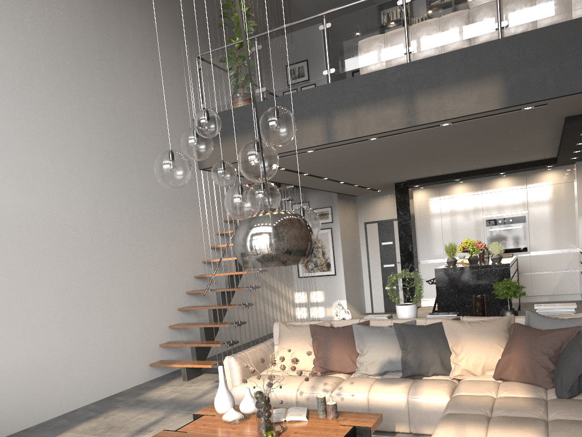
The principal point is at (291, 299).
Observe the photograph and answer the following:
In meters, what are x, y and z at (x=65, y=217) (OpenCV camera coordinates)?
(-2.59, -0.95, 5.71)

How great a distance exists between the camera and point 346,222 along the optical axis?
415 inches

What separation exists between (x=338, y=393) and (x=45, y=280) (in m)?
3.48

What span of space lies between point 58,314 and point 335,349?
3169mm

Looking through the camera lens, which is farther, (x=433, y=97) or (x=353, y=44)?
(x=353, y=44)

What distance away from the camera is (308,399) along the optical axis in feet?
14.1

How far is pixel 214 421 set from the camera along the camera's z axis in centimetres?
369

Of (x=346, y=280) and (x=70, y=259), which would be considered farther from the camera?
(x=346, y=280)

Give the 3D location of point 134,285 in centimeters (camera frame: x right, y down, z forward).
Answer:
(-208, -19, 662)

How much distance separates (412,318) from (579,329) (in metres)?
1.44

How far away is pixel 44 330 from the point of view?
213 inches

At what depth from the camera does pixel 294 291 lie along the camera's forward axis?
1083 cm

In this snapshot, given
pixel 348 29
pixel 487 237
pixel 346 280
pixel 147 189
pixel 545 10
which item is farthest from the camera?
pixel 346 280

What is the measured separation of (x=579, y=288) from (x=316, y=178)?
4910 millimetres

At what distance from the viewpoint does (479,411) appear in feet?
10.8

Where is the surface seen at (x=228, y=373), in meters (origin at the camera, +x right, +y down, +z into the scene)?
(-0.60, 0.70, 4.73)

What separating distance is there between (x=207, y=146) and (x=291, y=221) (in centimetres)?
175

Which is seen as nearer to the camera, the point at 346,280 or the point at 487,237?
the point at 487,237

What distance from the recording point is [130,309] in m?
6.53

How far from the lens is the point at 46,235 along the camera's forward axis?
18.0 ft

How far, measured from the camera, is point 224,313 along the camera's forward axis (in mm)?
7345

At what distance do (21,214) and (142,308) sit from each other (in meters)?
2.00

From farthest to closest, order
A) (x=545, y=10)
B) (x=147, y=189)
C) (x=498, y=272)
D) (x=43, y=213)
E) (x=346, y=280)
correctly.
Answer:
(x=346, y=280), (x=147, y=189), (x=498, y=272), (x=43, y=213), (x=545, y=10)
